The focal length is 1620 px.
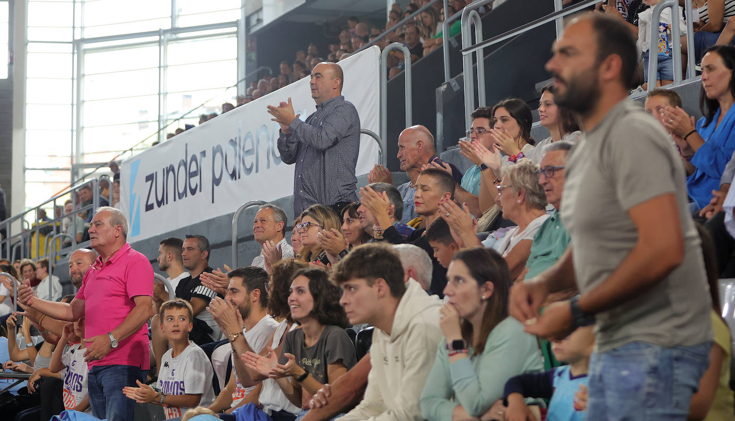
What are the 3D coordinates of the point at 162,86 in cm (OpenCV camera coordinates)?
(-467, -283, 3700)

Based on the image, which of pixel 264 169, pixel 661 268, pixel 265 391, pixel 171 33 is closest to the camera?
pixel 661 268

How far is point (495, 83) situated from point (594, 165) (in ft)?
43.3

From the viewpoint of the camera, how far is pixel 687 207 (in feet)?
11.2

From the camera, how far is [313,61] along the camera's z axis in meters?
25.3

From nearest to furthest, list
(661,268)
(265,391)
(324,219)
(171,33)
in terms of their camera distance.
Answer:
(661,268), (265,391), (324,219), (171,33)

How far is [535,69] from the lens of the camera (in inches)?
651

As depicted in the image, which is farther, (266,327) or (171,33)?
(171,33)

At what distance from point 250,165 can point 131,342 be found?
639 cm

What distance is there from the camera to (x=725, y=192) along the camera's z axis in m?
7.33

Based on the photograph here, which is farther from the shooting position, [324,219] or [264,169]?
[264,169]

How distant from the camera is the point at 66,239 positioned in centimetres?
2703

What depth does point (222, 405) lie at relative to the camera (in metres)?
9.31

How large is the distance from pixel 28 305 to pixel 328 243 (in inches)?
112

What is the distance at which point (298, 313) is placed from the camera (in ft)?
25.0

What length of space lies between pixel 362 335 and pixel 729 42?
3.53 metres

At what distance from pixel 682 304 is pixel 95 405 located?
764 centimetres

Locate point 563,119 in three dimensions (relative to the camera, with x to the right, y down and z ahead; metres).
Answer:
(1.07, -0.49, 8.81)

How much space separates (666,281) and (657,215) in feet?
0.55

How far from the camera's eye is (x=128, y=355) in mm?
10344

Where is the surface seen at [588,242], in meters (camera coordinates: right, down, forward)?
(0.47, 0.07, 3.44)

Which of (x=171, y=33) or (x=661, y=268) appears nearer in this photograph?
(x=661, y=268)

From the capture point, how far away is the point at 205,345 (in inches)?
422
